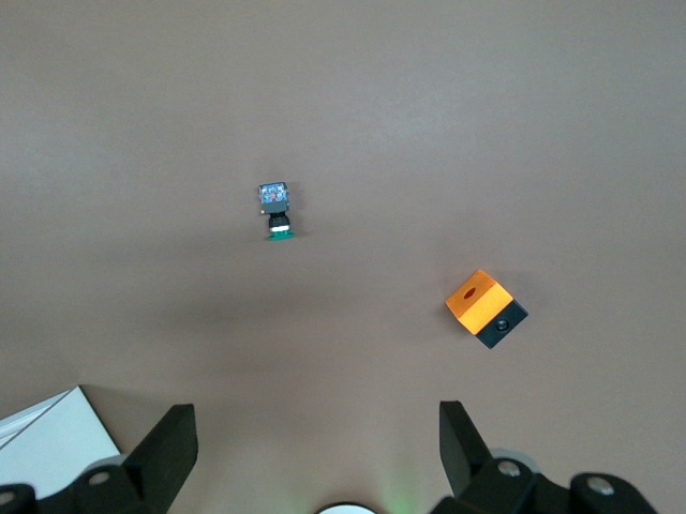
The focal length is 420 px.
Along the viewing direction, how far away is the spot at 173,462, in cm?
13.0cm
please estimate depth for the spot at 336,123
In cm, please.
56.5cm
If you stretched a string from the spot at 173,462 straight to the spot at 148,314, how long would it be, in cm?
55.5cm
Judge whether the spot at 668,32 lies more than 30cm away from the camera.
yep
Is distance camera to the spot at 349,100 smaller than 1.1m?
yep
